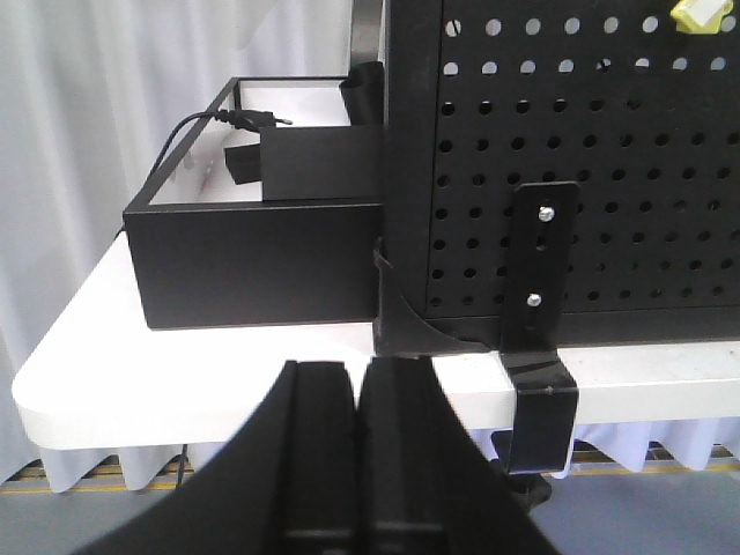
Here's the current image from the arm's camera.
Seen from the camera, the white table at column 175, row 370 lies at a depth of 11.5 inches.
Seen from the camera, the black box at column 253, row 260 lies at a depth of 11.8 inches.
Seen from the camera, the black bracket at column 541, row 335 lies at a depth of 11.4 inches.
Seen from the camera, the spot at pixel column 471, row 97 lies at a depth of 9.3 inches.
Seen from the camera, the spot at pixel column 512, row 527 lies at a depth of 2.6 inches.
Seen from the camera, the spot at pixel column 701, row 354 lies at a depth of 11.7 inches.
